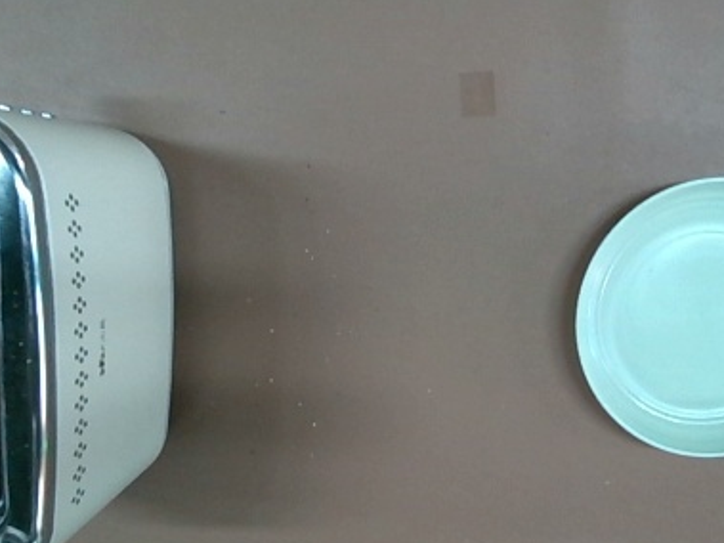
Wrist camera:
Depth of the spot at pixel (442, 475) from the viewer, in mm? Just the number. 547
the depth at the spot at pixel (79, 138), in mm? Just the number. 439
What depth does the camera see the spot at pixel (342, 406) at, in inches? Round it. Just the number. 22
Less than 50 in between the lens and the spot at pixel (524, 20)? yes
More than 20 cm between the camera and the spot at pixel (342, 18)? yes
